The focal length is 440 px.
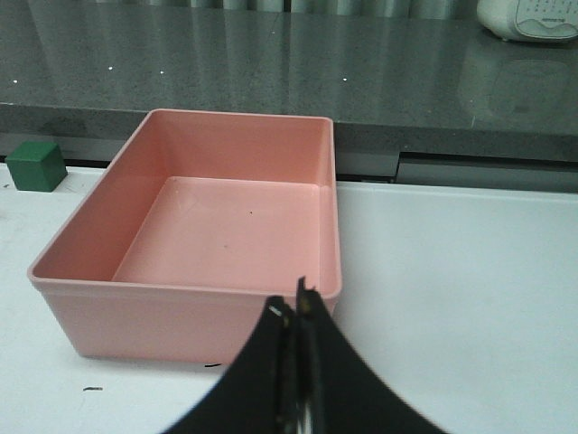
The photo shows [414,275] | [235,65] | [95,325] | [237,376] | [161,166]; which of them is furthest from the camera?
[235,65]

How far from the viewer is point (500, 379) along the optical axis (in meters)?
0.392

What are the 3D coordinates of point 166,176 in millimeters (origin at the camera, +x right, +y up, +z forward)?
(-168, 42, 627)

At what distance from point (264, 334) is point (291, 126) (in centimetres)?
50.7

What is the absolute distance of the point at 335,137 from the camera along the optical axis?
2.005 ft

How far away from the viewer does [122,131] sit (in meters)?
0.618

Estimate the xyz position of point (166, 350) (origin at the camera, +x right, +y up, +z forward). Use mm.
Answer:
(-103, -123, 384)

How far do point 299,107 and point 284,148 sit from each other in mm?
75

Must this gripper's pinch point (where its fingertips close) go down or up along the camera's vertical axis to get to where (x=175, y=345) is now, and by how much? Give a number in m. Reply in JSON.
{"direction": "down", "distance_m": 0.086}

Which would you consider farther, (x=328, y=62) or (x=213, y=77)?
(x=328, y=62)

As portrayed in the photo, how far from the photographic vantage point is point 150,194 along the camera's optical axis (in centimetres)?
57.0

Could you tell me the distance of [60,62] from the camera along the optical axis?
0.740m

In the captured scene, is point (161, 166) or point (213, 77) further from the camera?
point (213, 77)

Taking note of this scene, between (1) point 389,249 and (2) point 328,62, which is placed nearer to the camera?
(1) point 389,249

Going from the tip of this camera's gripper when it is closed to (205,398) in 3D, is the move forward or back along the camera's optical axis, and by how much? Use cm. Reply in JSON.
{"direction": "back", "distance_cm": 4.5}

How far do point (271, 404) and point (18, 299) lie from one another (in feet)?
1.539

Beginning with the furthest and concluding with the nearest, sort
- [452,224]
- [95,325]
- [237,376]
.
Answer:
[452,224] → [95,325] → [237,376]

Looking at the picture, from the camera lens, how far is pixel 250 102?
0.641 m

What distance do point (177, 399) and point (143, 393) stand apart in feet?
0.097

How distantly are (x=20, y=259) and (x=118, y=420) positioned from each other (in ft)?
0.802

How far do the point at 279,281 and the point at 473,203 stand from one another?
304mm

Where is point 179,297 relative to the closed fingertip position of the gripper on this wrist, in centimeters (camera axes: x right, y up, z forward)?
(-8.4, -3.6, 22.0)

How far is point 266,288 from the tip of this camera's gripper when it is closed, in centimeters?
35.6

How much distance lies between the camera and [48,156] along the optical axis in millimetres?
593

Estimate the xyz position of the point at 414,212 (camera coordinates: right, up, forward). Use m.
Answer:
(0.169, -0.007, 0.588)

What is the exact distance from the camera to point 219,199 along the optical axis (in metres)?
0.594

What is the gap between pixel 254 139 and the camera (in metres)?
0.595
